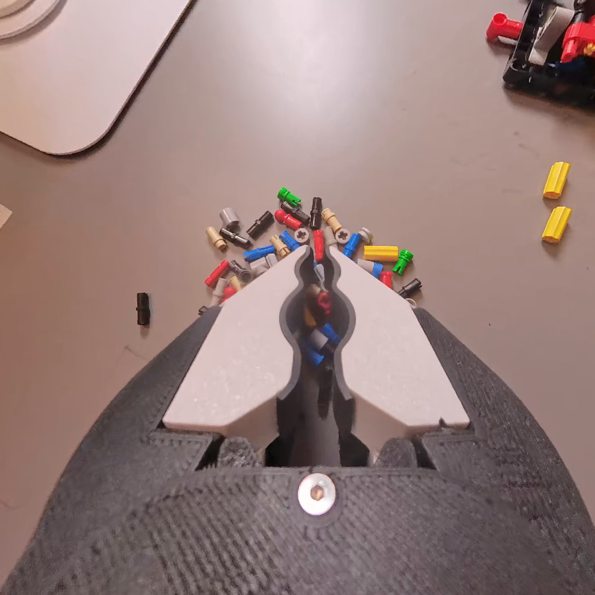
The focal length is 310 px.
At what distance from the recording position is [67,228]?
0.179m

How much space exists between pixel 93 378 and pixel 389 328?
0.152 m

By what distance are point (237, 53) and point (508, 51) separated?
151 mm

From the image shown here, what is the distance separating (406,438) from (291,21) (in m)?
0.221

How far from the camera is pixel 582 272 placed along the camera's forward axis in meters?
0.139

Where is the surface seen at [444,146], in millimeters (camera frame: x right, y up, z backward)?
(78, 79, -155)

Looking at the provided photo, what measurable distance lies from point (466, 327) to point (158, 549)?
0.140 metres

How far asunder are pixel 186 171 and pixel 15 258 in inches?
4.05

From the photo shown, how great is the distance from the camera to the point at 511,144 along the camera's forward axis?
15.0 centimetres

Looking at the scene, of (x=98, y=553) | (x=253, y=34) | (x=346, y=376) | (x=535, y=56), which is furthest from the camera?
(x=253, y=34)

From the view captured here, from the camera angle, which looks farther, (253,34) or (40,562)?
(253,34)

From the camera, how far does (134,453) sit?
0.064 m

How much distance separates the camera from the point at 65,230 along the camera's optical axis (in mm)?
179

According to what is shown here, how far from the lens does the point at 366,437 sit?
7.3 cm

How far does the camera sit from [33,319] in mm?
175

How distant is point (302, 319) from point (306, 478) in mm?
98

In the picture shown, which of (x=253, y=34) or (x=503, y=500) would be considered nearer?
(x=503, y=500)

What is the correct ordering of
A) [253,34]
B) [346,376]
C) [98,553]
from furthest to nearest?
1. [253,34]
2. [346,376]
3. [98,553]

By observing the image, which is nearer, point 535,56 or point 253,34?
point 535,56

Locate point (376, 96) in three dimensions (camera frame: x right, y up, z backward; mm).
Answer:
(44, 110, -163)

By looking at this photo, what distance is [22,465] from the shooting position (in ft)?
0.547

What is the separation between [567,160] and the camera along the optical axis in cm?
14.5

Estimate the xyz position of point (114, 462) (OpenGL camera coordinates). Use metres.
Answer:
(-0.033, -0.030, -0.062)
